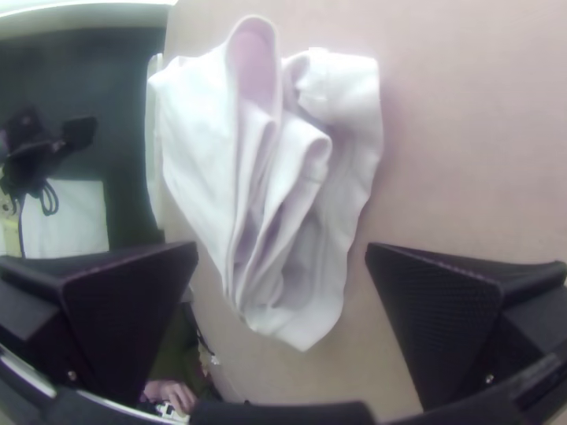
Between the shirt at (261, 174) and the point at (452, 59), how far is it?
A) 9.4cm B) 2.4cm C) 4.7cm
A)

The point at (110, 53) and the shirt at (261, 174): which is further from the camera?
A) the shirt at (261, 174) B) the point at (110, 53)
B)

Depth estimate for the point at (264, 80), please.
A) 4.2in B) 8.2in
A)

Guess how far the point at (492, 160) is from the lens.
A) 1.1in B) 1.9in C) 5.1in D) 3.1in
D)

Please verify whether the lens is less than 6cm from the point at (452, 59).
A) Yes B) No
B)

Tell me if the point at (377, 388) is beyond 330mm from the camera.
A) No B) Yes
A)

